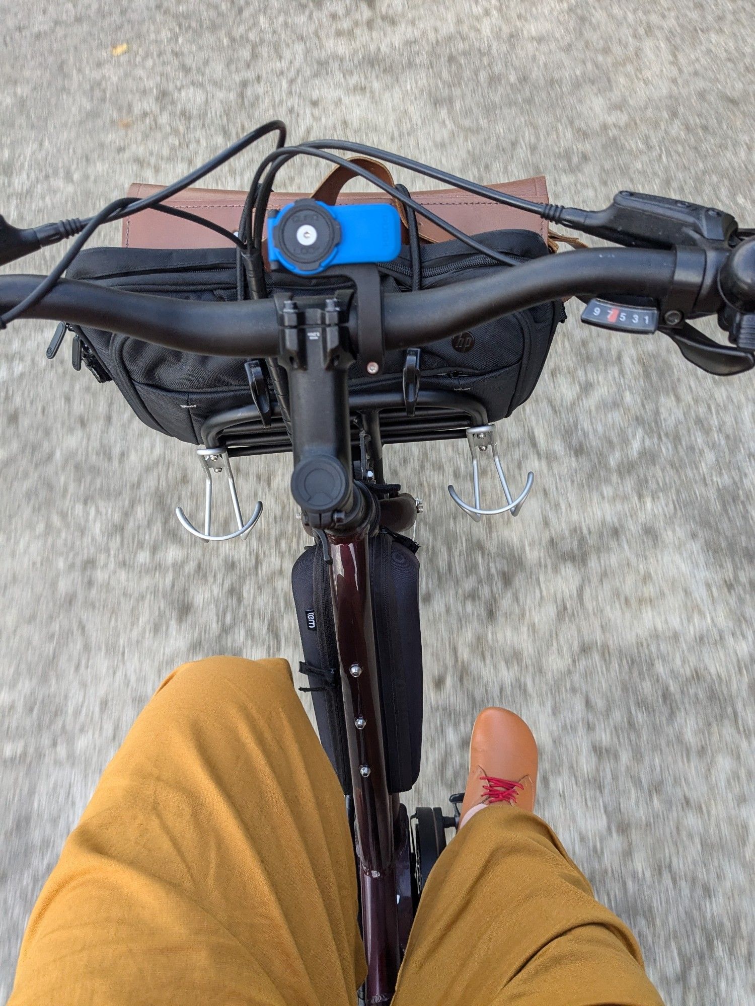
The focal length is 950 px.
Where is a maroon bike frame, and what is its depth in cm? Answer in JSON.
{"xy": [368, 756], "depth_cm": 85.7}
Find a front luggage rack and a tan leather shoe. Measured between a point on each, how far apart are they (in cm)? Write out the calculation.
Front luggage rack: at (363, 408), depth ≈ 88.7 cm
Tan leather shoe: at (500, 762), depth ≈ 117.2 cm
Gap in the image plane ≈ 44.1 cm
Depth gap = 117.2 - 88.7 = 28.5 cm
Total distance = sqrt(gap in the image plane^2 + depth gap^2) = sqrt(44.1^2 + 28.5^2) = 52.5 cm
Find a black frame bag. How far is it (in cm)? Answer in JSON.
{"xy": [389, 655], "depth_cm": 91.9}
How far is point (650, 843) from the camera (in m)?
1.21
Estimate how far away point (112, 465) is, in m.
1.45
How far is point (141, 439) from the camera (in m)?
1.46
